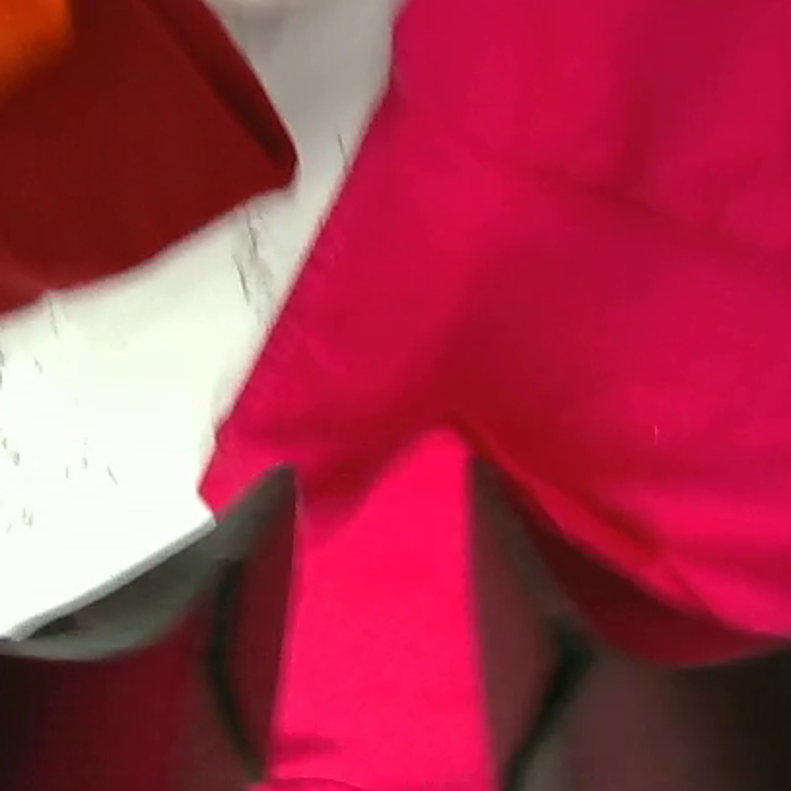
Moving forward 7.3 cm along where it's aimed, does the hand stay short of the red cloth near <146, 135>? No
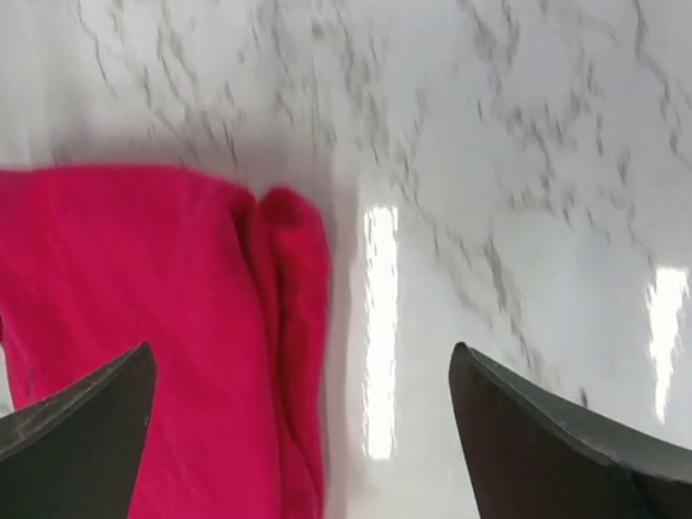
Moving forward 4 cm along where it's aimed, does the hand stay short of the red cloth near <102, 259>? Yes
